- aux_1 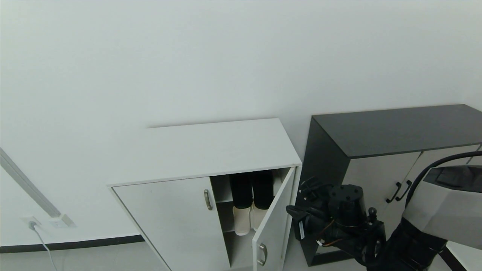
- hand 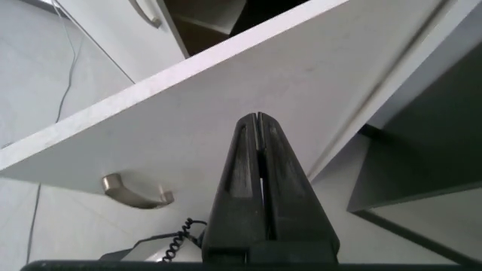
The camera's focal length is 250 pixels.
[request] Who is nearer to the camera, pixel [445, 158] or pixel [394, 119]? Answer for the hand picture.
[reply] pixel [445, 158]
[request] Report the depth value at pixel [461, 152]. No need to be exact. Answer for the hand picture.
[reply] approx. 38 centimeters
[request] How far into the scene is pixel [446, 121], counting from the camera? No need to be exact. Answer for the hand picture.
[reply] approx. 47 centimeters
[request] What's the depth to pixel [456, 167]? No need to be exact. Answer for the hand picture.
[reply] approx. 38 centimeters
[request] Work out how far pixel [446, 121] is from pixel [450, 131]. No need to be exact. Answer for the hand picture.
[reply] approx. 4 centimeters
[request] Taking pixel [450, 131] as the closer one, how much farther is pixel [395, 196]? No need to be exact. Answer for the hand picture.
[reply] approx. 11 centimeters
